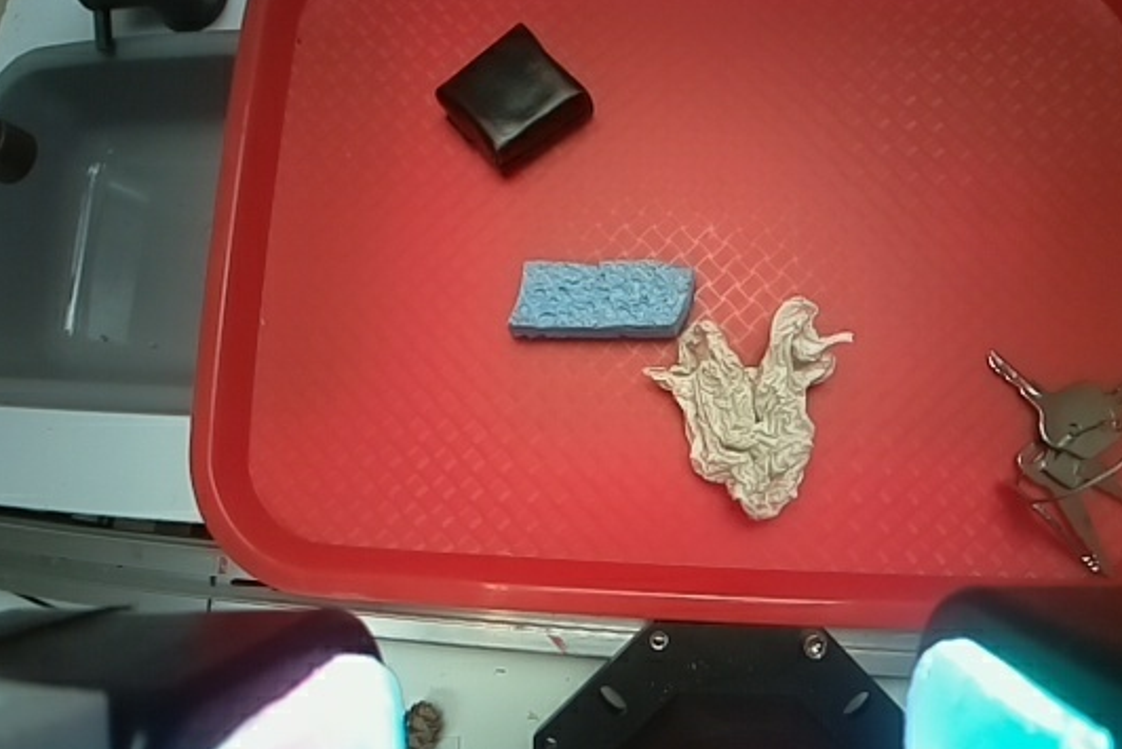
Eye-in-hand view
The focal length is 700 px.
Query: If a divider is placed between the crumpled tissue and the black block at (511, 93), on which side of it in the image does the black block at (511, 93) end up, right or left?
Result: left
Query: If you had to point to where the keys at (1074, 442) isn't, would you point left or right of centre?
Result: left
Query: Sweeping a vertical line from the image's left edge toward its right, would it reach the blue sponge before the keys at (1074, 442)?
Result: yes
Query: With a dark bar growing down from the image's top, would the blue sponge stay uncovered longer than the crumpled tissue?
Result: no
